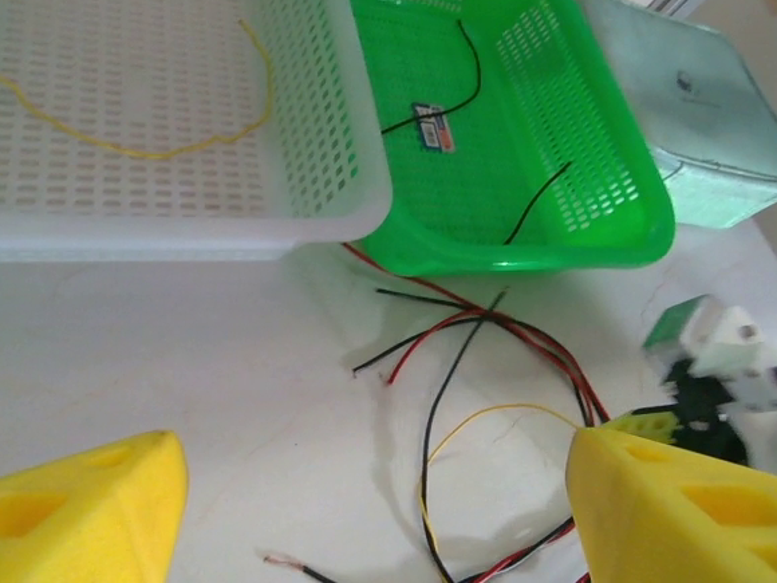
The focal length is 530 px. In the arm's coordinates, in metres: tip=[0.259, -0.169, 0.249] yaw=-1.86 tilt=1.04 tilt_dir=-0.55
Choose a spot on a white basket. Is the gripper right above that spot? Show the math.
White basket: pixel (118, 34)
Going straight down, the gripper lands at: (206, 536)
Offset right in the image ≈ -0.117 m
Offset up in the image ≈ 0.338 m
Image right, in the arm's axes = (cos(yaw), sin(yaw)) = (cos(-1.86), sin(-1.86)) = (-0.285, -0.958)
Image up, in the arm's axes = (-sin(yaw), cos(yaw)) = (0.958, -0.285)
Move = offset right * image right + offset up * image up = -0.117 * (-0.285, -0.958) + 0.338 * (0.958, -0.285) = (0.357, 0.016) m
Target = tip + move = (0.259, -0.169) + (0.357, 0.016) = (0.616, -0.153) m
Length of the move = sqrt(0.357^2 + 0.016^2) = 0.357 m
Lined up (within 0.02 m)? 0.357 >= 0.02, so no
